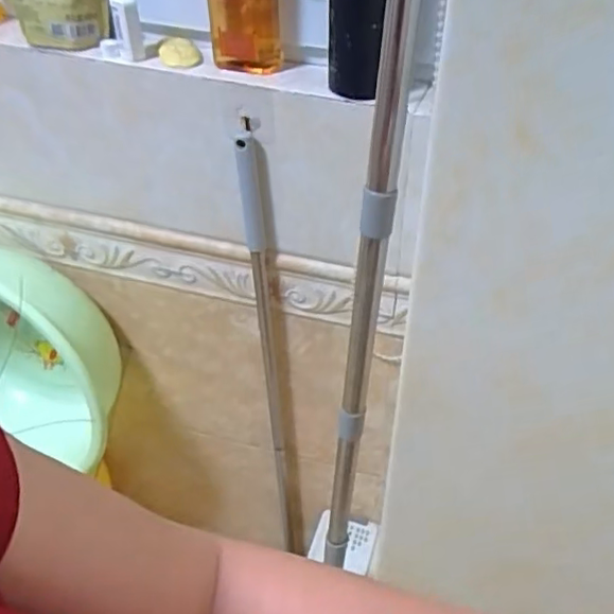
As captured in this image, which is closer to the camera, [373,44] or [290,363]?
[373,44]

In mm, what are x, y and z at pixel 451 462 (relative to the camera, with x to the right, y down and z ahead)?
(144, 155, 611)

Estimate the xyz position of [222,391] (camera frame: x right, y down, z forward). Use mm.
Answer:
(-123, 126, 951)

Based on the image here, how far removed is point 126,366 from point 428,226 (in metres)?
0.637

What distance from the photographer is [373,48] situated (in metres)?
0.572

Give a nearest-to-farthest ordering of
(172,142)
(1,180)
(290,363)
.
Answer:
(172,142) → (1,180) → (290,363)

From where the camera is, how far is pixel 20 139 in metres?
0.746

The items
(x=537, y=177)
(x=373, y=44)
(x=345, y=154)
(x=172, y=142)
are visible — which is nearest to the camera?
(x=537, y=177)

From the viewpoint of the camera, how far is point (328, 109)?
61.9cm

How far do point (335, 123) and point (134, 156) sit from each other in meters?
0.247

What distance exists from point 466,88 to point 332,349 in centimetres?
47.1

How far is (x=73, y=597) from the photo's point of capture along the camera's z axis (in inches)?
11.57

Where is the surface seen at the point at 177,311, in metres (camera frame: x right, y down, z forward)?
(-0.172, 0.006, 0.873)

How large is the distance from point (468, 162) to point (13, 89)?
51.8 centimetres

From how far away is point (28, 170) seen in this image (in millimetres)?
772

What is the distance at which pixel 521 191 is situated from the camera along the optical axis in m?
0.433

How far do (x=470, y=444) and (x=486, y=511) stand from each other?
0.085m

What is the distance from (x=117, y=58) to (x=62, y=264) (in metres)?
0.318

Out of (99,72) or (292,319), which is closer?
(99,72)

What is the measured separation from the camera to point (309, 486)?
1.035m

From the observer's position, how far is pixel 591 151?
39.1cm

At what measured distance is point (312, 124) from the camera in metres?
0.633

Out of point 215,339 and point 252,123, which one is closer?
point 252,123
